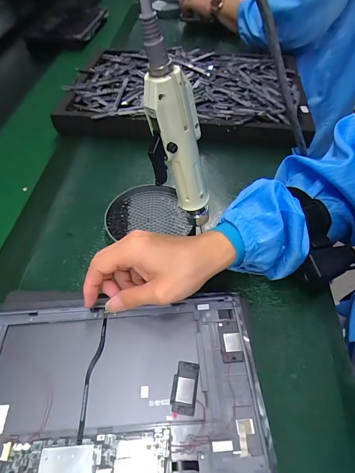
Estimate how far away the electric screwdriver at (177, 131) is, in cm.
29.2
